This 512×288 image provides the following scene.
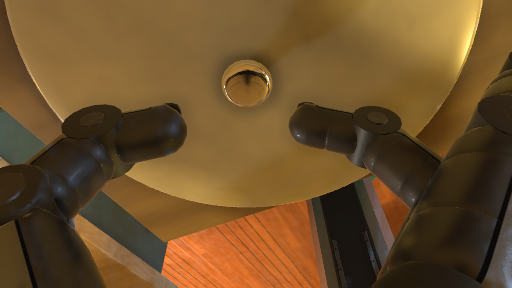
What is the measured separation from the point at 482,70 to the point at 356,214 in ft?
2.716

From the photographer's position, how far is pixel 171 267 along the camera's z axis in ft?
6.507

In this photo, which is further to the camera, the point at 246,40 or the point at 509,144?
the point at 246,40

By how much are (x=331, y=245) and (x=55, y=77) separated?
0.874m

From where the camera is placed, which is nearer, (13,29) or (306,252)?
(13,29)

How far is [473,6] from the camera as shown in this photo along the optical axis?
5.14 inches

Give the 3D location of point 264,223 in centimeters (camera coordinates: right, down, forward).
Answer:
(4.5, 41.9, 171.1)

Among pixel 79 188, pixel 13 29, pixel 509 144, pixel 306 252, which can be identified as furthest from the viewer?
pixel 306 252

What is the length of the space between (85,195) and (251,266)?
2031mm

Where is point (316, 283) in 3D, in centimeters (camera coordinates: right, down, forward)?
(39.9, 92.1, 214.3)

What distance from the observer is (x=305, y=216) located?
1.678 metres

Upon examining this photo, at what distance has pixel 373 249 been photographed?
2.775 feet

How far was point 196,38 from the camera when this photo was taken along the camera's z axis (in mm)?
135

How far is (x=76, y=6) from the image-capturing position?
12.8 cm

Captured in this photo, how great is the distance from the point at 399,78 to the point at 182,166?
0.121 meters

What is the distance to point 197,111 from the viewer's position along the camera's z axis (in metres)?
0.159

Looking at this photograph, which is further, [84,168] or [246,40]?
[246,40]

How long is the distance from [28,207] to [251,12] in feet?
0.327

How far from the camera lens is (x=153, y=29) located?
133 millimetres

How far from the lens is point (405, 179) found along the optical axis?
0.094 m

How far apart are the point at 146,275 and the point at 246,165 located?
0.471 meters

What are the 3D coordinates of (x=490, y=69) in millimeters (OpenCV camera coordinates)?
(121, -38, 167)

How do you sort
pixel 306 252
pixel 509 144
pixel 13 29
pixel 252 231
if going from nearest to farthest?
pixel 509 144 < pixel 13 29 < pixel 252 231 < pixel 306 252
